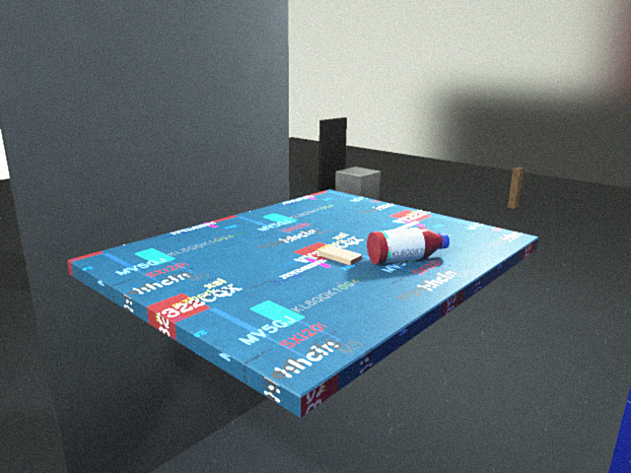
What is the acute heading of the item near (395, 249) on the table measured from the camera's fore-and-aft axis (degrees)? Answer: 71 deg.
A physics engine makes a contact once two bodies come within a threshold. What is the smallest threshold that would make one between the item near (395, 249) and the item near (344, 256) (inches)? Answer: 0.5 inches.
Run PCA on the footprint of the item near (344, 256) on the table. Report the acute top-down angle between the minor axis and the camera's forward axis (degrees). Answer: 40 deg.
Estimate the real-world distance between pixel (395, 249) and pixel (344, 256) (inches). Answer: 3.6 inches.
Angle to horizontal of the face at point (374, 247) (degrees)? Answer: 90 deg.
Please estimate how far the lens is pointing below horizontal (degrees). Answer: 19 deg.
